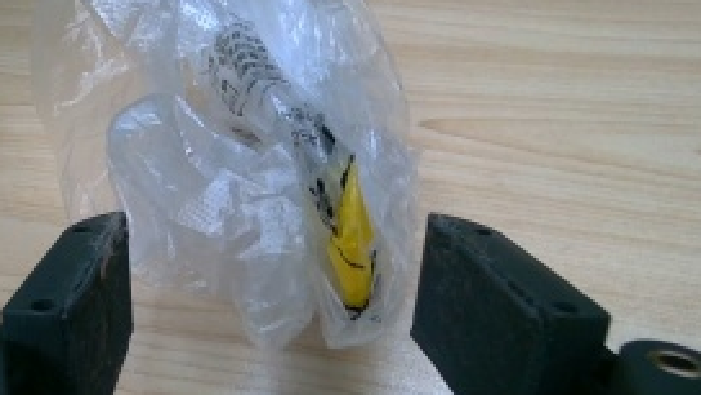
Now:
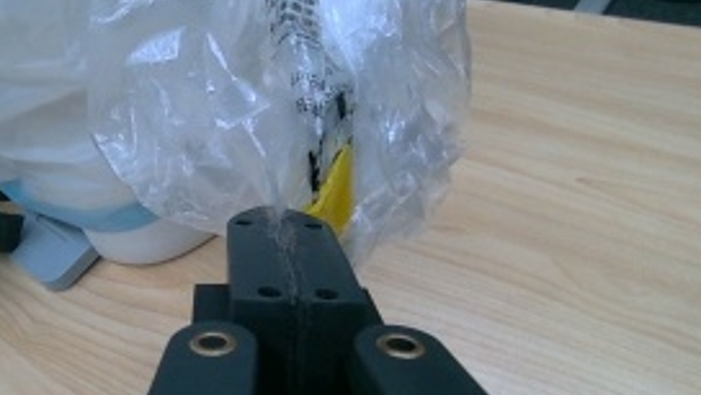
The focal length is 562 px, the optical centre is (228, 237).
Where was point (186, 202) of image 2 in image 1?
moved
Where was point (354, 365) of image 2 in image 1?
on the gripper
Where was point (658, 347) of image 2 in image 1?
out of view
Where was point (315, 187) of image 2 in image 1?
moved
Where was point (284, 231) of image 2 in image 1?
moved
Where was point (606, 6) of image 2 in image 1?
out of view
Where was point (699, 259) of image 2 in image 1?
[645, 229]
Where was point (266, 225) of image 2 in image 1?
moved
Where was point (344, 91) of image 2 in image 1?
moved
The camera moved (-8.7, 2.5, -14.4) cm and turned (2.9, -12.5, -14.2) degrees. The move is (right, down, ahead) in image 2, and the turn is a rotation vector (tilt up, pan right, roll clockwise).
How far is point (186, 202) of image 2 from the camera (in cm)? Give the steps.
In image 1: it moved, so can't triangulate
Estimated depth: about 15.5 cm
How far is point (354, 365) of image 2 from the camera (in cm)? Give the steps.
In image 1: it moves with the camera, so can't triangulate
Estimated depth: about 7.5 cm
